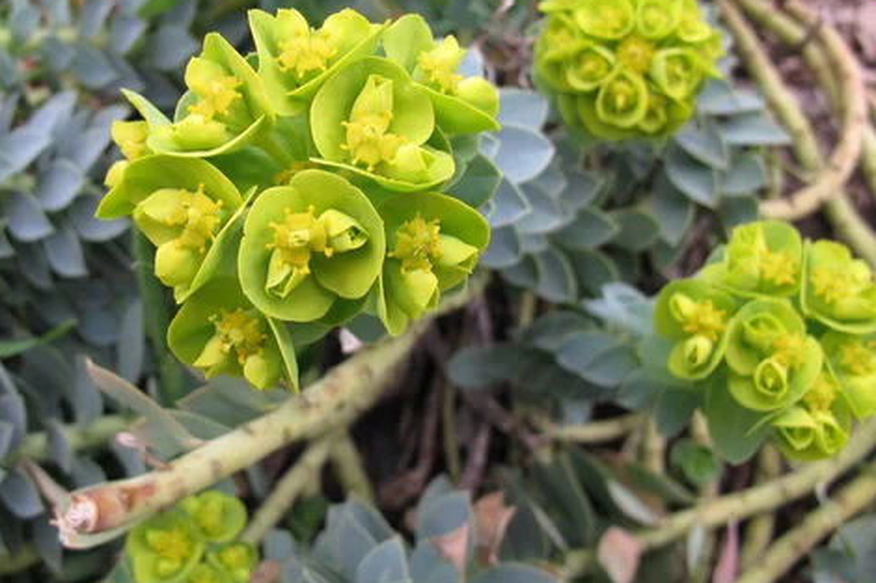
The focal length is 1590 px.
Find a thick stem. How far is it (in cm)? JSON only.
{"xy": [245, 442], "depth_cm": 43.6}
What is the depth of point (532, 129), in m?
0.449
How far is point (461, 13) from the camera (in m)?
0.537
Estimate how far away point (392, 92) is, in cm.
36.1
